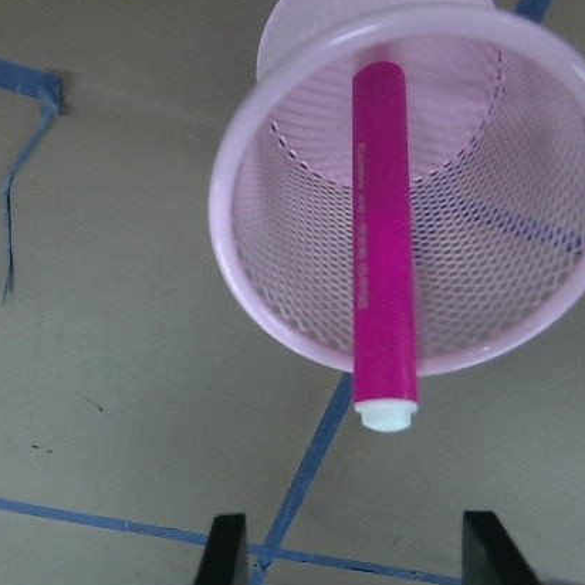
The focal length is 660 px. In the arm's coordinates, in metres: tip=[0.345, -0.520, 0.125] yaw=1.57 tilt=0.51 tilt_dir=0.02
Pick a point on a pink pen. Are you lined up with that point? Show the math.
Pink pen: at (385, 388)
Where the gripper would land: (330, 274)
Gap right in the image ≈ 0.007 m
Gap up in the image ≈ 0.039 m (as if seen from straight overhead; perspective puts the point's pixel below the landing spot)
Image right, in the arm's axes = (cos(yaw), sin(yaw)) = (cos(1.57), sin(1.57)) = (0.001, 1.000)
Image up, in the arm's axes = (-sin(yaw), cos(yaw)) = (-1.000, 0.001)
Move = gap right × image right + gap up × image up = 0.007 × (0.001, 1.000) + 0.039 × (-1.000, 0.001) = (-0.039, 0.007) m
New position = tip + move = (0.345, -0.520) + (-0.039, 0.007) = (0.306, -0.513) m
Distance to move = √((-0.039)² + 0.007²) = 0.040 m
Lined up (within 0.02 m)? 0.040 ≥ 0.02, so no
